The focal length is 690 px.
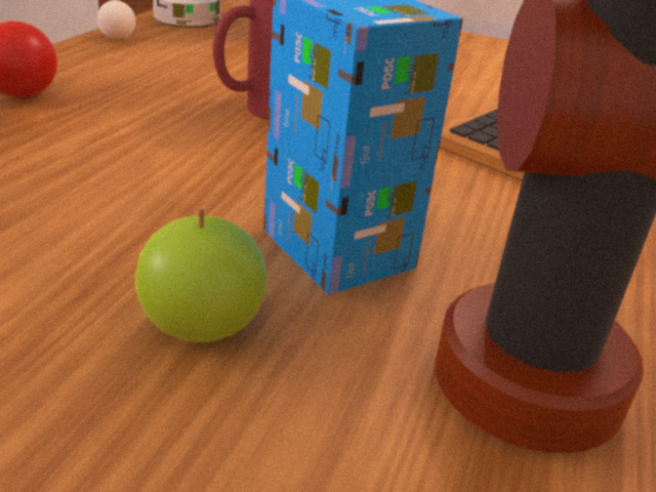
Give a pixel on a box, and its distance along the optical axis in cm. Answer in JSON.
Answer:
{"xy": [355, 133], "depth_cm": 36.0}

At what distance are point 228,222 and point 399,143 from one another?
10.3 centimetres

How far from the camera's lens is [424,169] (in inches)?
15.84

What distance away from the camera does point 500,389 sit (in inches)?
12.23

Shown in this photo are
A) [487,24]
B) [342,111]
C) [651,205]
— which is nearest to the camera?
[651,205]

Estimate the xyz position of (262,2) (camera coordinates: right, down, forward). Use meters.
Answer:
(-0.056, -0.206, 0.584)

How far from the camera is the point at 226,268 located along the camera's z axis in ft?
1.097

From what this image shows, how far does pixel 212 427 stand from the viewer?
12.51 inches

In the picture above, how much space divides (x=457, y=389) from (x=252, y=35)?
0.398 m

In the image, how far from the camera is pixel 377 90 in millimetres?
354

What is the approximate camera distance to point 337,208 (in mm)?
380

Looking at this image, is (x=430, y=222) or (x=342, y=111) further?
(x=430, y=222)

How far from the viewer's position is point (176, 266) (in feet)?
1.084

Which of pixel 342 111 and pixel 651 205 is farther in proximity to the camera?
pixel 342 111

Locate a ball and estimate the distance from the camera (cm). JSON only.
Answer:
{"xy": [116, 20], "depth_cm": 77.3}

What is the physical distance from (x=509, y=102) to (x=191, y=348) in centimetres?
19.9

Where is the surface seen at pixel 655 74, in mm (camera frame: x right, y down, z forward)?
(112, -59, 240)

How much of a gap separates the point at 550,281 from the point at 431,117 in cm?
12.9

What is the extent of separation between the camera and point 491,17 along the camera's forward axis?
975 mm
